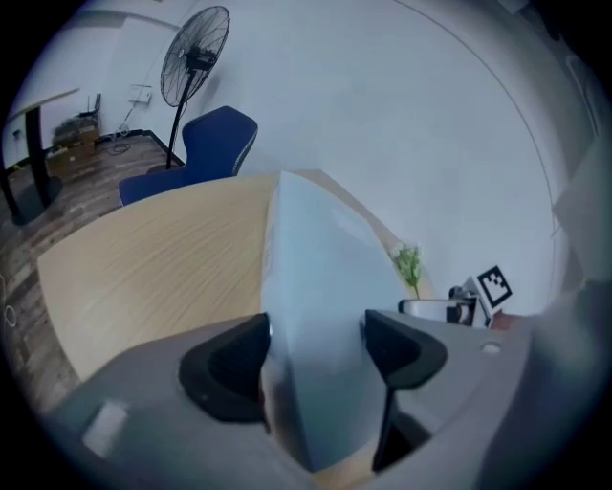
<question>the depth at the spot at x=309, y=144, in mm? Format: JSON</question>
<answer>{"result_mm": 753}</answer>
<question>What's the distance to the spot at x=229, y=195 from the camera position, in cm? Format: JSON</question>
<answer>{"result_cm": 20.4}</answer>
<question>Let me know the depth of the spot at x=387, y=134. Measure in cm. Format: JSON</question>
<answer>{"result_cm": 61.1}</answer>
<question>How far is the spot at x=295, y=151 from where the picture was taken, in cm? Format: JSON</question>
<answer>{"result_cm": 79.1}</answer>
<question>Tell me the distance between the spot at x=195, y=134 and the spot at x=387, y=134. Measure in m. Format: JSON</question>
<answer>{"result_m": 0.962}</answer>
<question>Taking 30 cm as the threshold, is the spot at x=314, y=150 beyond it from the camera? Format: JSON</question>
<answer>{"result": true}</answer>
